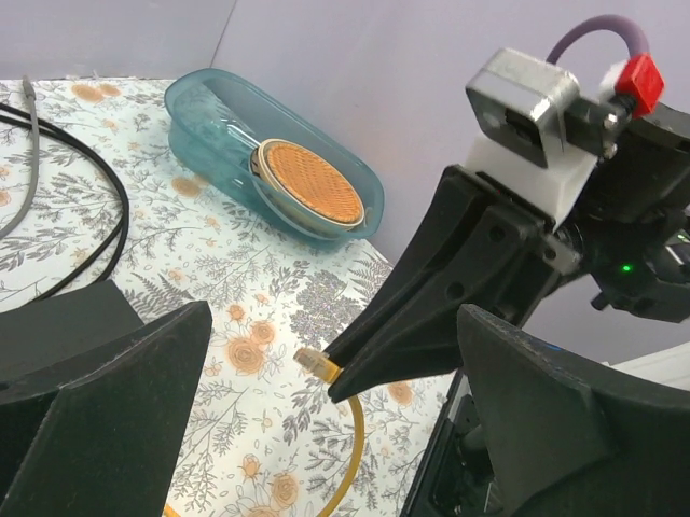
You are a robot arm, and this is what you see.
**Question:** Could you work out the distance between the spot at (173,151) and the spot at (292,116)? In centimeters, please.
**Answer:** 24.0

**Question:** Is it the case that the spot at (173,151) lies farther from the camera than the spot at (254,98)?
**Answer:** no

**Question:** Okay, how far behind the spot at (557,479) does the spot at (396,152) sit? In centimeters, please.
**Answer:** 66.5

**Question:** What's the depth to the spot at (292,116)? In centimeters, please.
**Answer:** 74.8

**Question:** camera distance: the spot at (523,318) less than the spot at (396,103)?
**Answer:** yes

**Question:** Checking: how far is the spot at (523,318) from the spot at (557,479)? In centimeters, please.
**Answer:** 14.3

